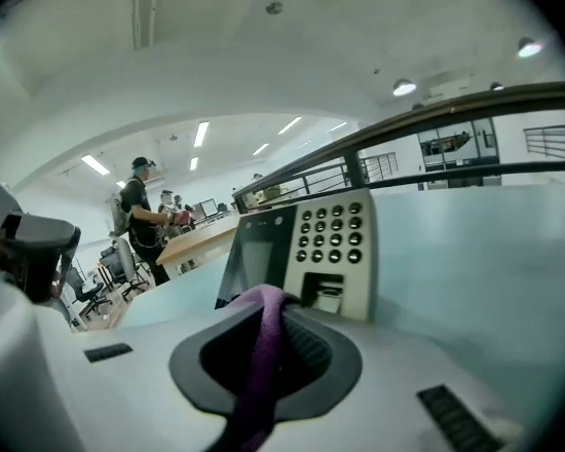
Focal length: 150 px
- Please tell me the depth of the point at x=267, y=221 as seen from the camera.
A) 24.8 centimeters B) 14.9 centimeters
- B) 14.9 centimeters
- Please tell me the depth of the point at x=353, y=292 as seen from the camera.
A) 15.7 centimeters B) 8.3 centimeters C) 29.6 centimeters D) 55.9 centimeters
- B) 8.3 centimeters
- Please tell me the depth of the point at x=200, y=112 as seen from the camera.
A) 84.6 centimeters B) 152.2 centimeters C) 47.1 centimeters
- B) 152.2 centimeters
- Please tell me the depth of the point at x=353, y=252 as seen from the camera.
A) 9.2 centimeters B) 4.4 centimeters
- A) 9.2 centimeters
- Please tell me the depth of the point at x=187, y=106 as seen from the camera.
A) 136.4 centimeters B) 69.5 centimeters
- A) 136.4 centimeters
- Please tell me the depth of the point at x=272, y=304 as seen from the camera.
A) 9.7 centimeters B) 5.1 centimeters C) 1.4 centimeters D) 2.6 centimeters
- A) 9.7 centimeters
